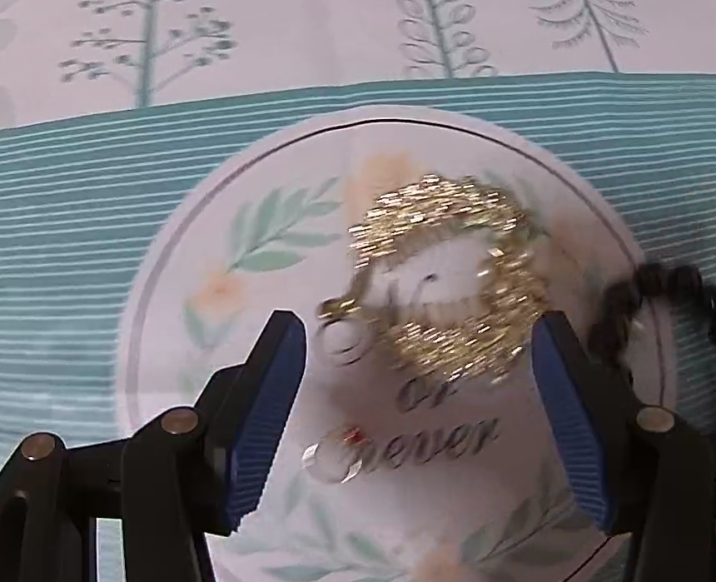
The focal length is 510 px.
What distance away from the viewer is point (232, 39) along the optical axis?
194 millimetres

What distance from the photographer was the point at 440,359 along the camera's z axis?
0.566ft

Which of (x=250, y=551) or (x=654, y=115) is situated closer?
(x=250, y=551)

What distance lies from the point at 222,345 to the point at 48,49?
165 millimetres

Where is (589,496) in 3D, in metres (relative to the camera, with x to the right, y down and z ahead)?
(0.038, 0.037, 0.077)

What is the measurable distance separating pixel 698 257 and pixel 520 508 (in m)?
0.12

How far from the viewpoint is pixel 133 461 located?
0.07m

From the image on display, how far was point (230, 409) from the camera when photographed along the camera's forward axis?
0.297ft

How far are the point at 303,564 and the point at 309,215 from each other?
125 mm

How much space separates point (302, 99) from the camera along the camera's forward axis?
0.19 meters

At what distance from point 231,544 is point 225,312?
8.3 centimetres

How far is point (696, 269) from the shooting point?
17.9 centimetres

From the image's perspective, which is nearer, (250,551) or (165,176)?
(250,551)

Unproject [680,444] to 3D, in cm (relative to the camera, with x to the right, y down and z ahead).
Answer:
(5.0, 2.8, 6.8)

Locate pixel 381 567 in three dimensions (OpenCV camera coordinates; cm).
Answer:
(0.5, 9.7, 15.9)

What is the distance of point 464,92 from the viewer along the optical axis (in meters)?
0.19

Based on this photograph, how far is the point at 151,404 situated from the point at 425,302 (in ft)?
0.34

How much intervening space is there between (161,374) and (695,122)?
252mm

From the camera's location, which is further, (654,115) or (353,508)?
(654,115)

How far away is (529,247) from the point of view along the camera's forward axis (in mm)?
177

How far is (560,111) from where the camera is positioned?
193 mm
